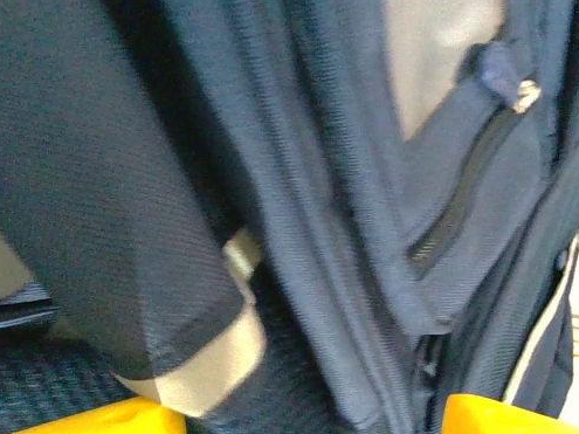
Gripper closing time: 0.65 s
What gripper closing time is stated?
The stated gripper closing time is 0.65 s.
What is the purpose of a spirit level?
A spirit level is used to check whether a surface is horizontal or vertical.
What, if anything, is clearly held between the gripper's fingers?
Nothing is clearly held.
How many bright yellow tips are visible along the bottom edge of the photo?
There are two bright yellow tips visible.
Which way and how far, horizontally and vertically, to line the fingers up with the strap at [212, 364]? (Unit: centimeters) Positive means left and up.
[1.9, 1.7]
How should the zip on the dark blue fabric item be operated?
Pull its tab gently along the track.
